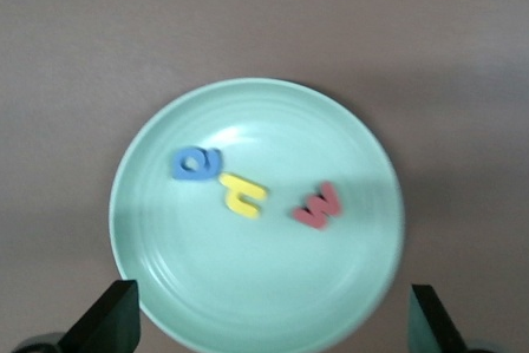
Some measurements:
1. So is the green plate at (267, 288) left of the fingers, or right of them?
left
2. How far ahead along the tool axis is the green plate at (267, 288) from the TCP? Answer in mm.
about 169 mm
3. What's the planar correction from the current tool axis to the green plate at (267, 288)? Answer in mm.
left by 17 mm, then down by 67 mm
